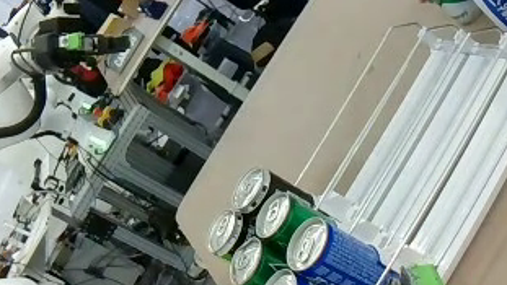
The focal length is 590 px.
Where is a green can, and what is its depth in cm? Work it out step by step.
Location: (253, 264)
Endpoints: (235, 284), (267, 253)
Span in the image = √((267 − 235)² + (284 − 253)²) = 45 px
True span ≈ 4.6 cm
Distance from the camera = focal length × true span / span in the image = 590 × 4.6 / 45 = 60.3 cm
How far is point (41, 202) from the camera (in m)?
2.69
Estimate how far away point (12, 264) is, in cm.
250.7
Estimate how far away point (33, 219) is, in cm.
266.2
